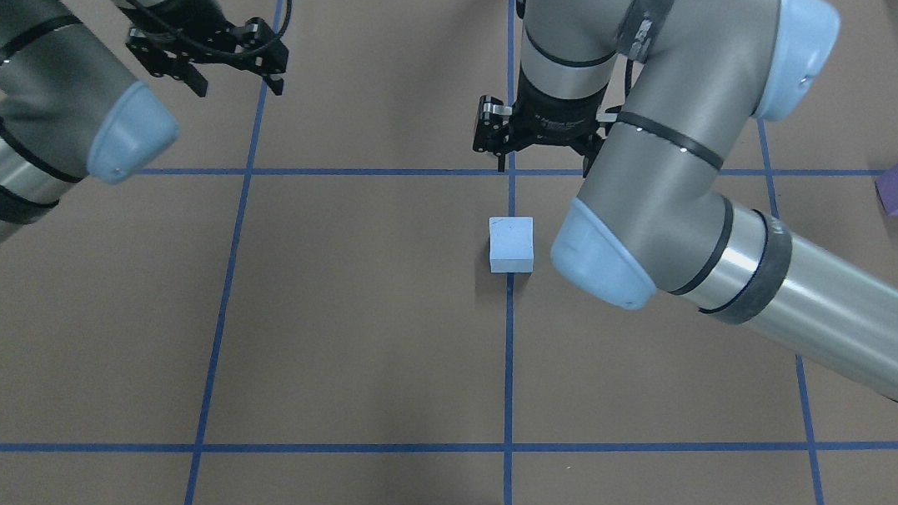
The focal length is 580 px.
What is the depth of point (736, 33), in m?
0.34
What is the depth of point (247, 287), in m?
0.83
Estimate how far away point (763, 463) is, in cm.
75.7
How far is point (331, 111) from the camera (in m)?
0.94
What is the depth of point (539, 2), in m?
0.38
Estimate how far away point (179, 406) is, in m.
0.77
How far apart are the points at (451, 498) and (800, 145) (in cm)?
73.9
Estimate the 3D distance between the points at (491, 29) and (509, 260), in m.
0.43
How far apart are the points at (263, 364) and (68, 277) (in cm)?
31.7
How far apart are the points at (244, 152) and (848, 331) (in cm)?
84.9
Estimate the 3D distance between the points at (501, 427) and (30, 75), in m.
0.60
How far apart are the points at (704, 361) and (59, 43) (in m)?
0.76
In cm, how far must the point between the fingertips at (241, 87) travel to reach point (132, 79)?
23.5
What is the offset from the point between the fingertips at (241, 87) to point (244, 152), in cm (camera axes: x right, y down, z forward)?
-10.1, 4.2, 21.9
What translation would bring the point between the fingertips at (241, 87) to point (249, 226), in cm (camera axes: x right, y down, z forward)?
-7.4, 15.7, 17.9
